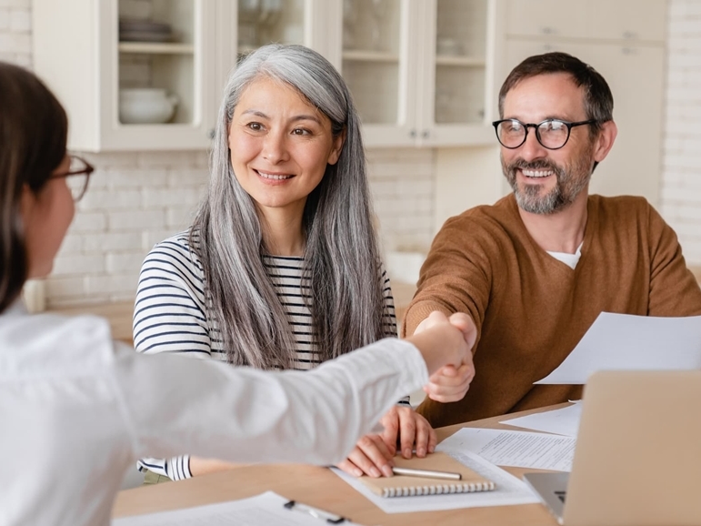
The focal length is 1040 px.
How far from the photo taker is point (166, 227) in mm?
3948

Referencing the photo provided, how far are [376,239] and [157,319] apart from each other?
61 cm

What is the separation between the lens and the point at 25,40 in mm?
3538

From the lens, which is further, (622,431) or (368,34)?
(368,34)

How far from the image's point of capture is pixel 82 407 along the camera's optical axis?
1007 millimetres

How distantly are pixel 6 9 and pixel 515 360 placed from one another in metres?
2.14

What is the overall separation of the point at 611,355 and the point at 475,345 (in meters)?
0.44

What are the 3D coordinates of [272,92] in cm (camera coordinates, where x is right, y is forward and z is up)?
(-16, 214, 35)

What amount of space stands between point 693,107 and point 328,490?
381 cm

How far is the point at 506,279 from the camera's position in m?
2.44

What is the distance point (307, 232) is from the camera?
2.32 metres

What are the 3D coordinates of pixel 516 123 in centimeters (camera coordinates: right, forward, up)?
(41, 255, 34)

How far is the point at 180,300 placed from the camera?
2015 mm

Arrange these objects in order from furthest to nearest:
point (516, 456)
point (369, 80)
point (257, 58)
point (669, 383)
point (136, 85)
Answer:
1. point (369, 80)
2. point (136, 85)
3. point (257, 58)
4. point (516, 456)
5. point (669, 383)

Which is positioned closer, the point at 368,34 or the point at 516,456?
the point at 516,456

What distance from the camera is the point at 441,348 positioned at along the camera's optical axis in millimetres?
1423

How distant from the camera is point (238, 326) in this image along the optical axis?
2.08 m

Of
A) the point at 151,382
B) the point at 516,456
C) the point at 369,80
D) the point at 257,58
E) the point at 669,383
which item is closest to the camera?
the point at 151,382

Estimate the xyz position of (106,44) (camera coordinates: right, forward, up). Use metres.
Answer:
(-0.77, 3.32, 0.69)

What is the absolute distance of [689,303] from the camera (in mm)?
2548

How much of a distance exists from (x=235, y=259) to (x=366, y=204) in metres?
0.37

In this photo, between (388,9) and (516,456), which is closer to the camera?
(516,456)

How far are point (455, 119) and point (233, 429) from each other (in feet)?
11.2
